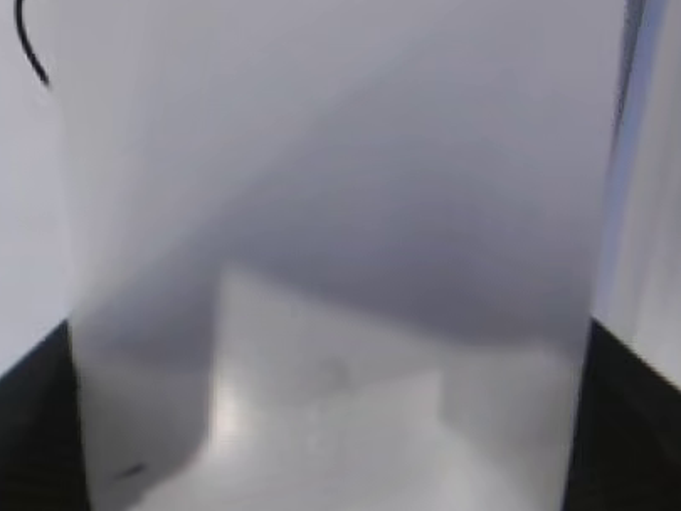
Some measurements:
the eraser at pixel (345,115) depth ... 8.8 centimeters
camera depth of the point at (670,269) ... 20.2 centimeters
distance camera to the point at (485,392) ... 10.1 centimeters
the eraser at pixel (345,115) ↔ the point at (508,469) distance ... 5.0 centimeters
